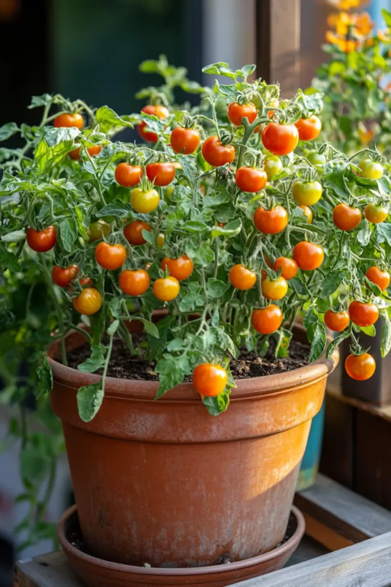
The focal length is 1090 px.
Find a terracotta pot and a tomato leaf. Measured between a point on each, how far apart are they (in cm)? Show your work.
Terracotta pot: pixel (187, 465), depth ≈ 114.7 cm
Tomato leaf: pixel (90, 400), depth ≈ 110.3 cm
Difference in the image plane ≈ 12.2 cm
Depth difference = 114.7 - 110.3 = 4.4 cm
Straight-line distance = √(difference in the image plane² + depth difference²) = √(12.2² + 4.4²) = 13.0 cm
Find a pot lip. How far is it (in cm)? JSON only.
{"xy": [188, 387], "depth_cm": 111.8}
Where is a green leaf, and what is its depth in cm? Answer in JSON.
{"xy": [43, 378], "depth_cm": 117.2}
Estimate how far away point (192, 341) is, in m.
1.07
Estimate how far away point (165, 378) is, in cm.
105.4
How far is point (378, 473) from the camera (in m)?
1.41
